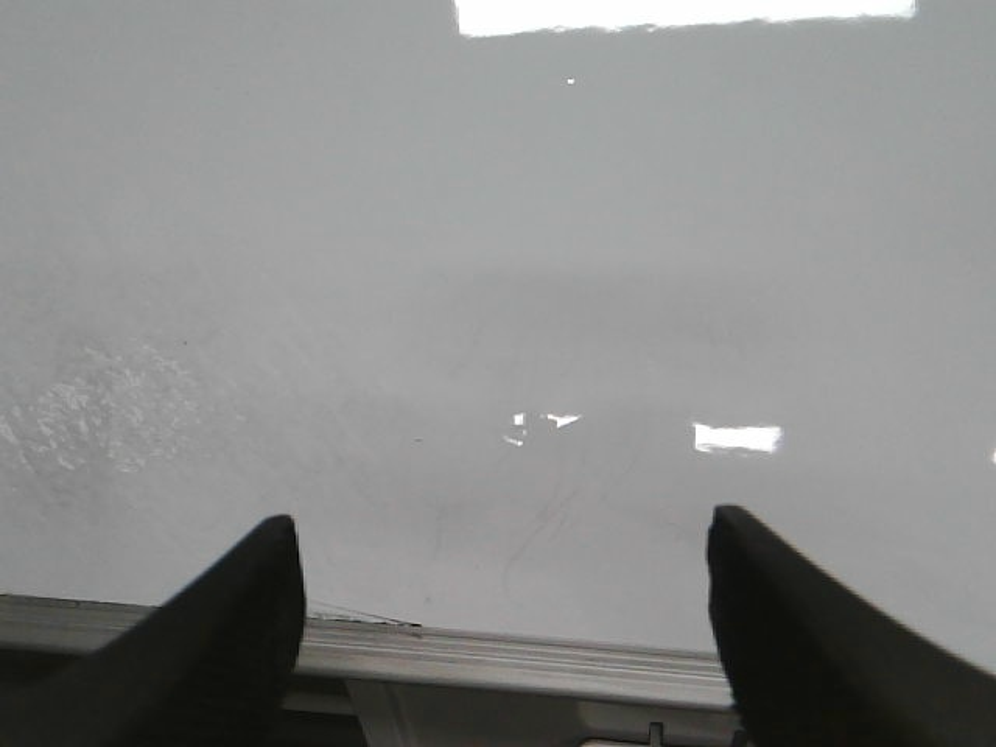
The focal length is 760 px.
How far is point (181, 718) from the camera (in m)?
0.071
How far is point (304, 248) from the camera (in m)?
0.292
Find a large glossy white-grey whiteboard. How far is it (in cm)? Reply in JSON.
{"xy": [319, 240], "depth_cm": 29.1}
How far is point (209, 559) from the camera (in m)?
0.298
